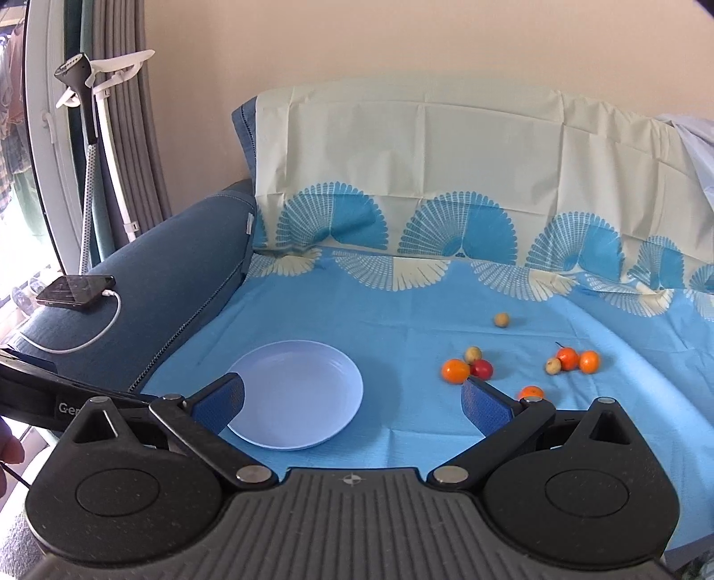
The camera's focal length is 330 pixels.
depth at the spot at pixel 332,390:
45 centimetres
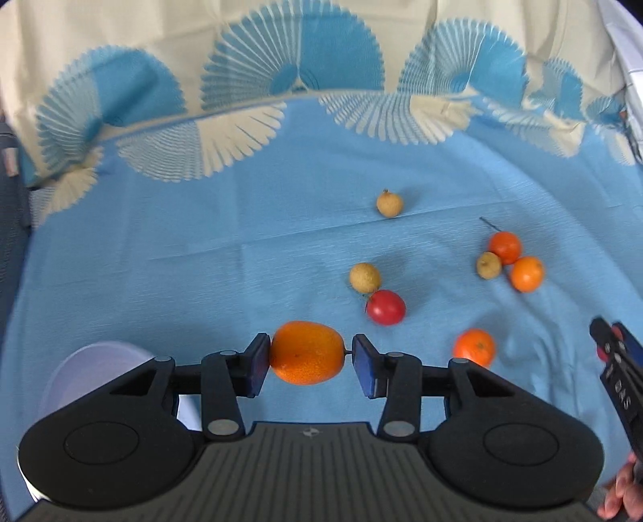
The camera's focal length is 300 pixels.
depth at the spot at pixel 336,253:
28 centimetres
